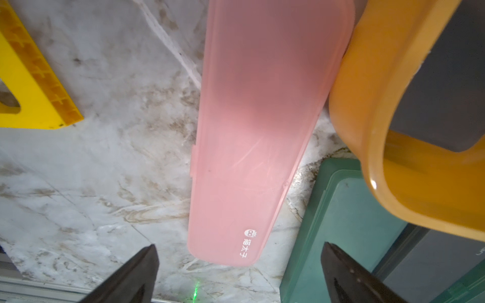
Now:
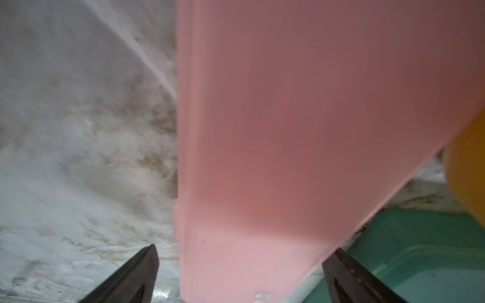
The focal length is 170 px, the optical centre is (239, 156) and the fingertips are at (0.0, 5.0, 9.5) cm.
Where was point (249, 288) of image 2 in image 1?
[239, 224]
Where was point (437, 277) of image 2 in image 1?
[349, 187]
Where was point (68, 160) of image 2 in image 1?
[125, 126]
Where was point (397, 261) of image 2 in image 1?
[329, 185]
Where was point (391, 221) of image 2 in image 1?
[327, 164]
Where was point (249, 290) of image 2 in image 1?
[239, 226]
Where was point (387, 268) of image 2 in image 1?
[326, 193]
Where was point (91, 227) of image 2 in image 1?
[124, 185]
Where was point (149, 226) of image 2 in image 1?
[168, 181]
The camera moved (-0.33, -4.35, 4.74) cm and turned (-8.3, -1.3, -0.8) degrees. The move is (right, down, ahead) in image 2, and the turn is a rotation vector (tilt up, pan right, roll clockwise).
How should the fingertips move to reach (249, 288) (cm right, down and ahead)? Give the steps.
Same point in image 1: (239, 224)
Lens distortion: small
Without the rotation = (239, 224) rotated by (8.3, 1.3, 0.8) degrees = (242, 197)
Shift in y = 197 − 288 = -91 px
Pixels from centre = 197 − 156 = 41 px
Depth = (focal length × move down − pixels from centre × move ahead) / shift = (170 × (-4.35) − 41 × 4.74) / (-91) = (-739.5 − 194.34) / (-91) = -933.84 / (-91) = 10.3 cm
Right of the camera ≈ 0.6 cm
Down from the camera ≈ 7.5 cm
From the fingertips = (right, down, depth) − fingertips = (0.6, 7.5, 10.3) − (0.0, 5.0, 9.5) = (0.6, 2.5, 0.8) cm
Between the fingers? no
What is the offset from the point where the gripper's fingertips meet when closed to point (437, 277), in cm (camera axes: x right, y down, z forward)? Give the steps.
Same point in image 1: (349, 187)
Lens distortion: small
Without the rotation = (349, 187) rotated by (8.3, 1.3, 0.8) degrees = (352, 164)
Shift in y = 164 − 277 = -113 px
Pixels from centre = 164 − 156 = 8 px
Depth = (focal length × move down − pixels from centre × move ahead) / shift = (170 × (-4.35) − 8 × 4.74) / (-113) = (-739.5 − 37.92) / (-113) = -777.42 / (-113) = 6.9 cm
Right of the camera ≈ 8.0 cm
Down from the camera ≈ 4.6 cm
From the fingertips = (right, down, depth) − fingertips = (8.0, 4.6, 6.9) − (0.0, 5.0, 9.5) = (8.0, -0.4, -2.6) cm
Between the fingers? no
